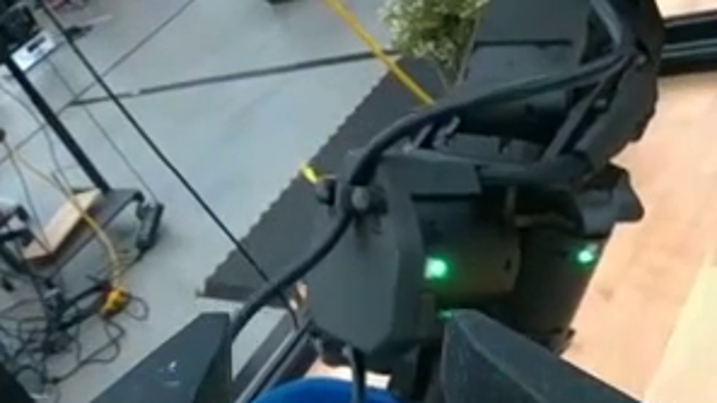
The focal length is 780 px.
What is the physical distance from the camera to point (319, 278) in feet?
1.10

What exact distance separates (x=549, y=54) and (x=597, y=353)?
0.848ft

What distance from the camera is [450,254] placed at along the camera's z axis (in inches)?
11.73

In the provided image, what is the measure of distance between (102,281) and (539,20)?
9.493ft

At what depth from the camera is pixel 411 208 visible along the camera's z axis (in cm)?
29.9

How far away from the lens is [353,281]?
12.41 inches

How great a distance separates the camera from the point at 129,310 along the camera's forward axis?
2.79 metres

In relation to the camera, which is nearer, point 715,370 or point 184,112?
point 715,370

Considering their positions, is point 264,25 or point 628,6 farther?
point 264,25

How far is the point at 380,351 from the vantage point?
30.3cm

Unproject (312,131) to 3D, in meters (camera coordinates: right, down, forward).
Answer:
(-0.205, -0.295, 3.337)

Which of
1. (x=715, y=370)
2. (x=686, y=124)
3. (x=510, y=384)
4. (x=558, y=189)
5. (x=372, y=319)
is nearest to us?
(x=510, y=384)

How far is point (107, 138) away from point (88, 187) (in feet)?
2.50

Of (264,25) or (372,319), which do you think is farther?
(264,25)

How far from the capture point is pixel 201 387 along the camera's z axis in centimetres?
8.1

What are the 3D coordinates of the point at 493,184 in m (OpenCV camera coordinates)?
(0.052, -0.006, 0.321)

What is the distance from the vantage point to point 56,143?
3.89 metres

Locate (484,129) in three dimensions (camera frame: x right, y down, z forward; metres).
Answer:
(0.052, -0.031, 0.347)

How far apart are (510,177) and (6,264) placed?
3.19 m

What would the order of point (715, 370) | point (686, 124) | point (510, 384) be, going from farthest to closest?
point (686, 124) > point (715, 370) > point (510, 384)

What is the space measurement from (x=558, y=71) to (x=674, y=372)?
0.815 feet

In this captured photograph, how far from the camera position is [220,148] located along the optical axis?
3647 millimetres

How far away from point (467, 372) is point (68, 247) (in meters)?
3.29
